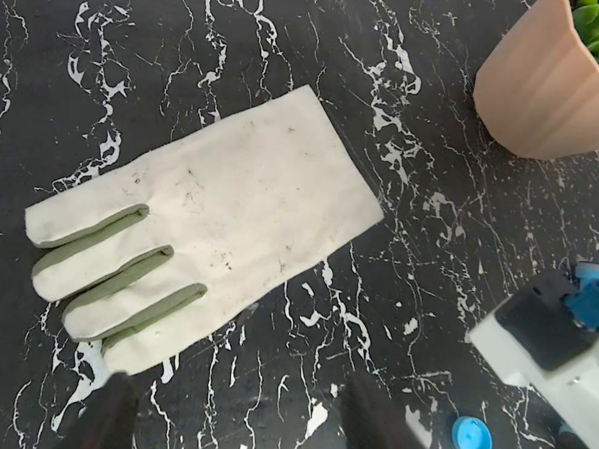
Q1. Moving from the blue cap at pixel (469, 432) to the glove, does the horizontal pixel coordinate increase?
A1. No

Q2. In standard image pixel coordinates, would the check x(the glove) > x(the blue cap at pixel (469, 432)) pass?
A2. No

